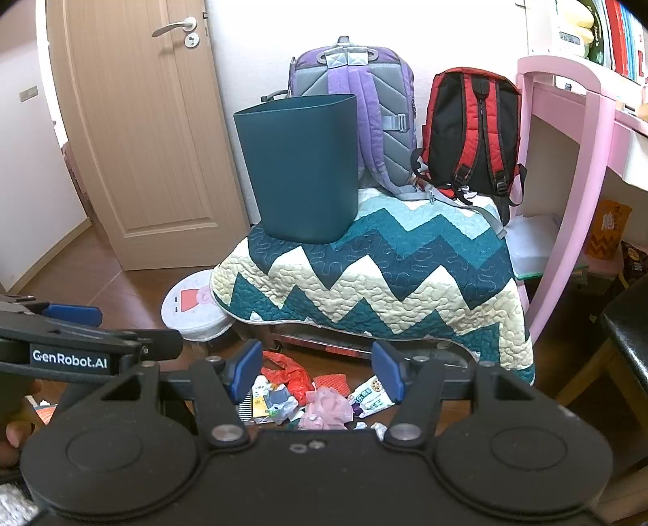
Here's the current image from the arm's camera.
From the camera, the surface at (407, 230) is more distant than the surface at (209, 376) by 57.6 centimetres.
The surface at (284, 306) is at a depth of 72.0 centimetres.
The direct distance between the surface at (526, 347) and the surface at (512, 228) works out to 43.0 centimetres.
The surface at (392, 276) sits 55.5 centimetres from the camera.
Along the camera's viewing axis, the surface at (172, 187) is 105.6 centimetres out.
